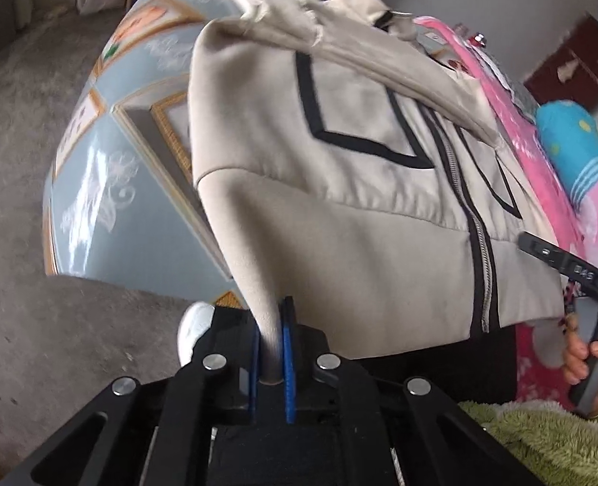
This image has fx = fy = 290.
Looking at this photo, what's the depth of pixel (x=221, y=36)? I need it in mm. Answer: around 202 mm
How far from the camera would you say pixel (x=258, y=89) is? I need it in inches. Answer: around 7.6 in
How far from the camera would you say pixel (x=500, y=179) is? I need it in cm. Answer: around 35.7 cm
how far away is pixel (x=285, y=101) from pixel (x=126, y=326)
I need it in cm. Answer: around 53.9 cm
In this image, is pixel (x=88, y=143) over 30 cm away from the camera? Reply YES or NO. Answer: NO
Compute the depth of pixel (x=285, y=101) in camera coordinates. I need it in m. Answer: around 0.200 m
